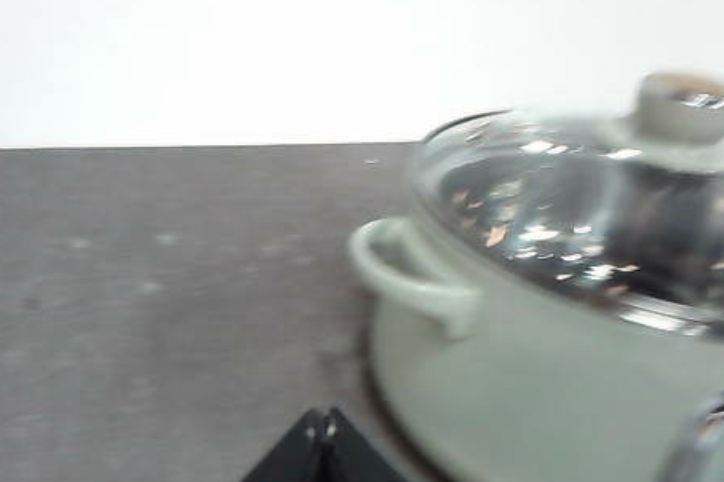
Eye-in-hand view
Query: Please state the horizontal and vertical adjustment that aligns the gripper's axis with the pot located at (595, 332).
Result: Right 10.4 centimeters and down 4.2 centimeters.
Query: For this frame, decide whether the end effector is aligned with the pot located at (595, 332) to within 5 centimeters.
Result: No.
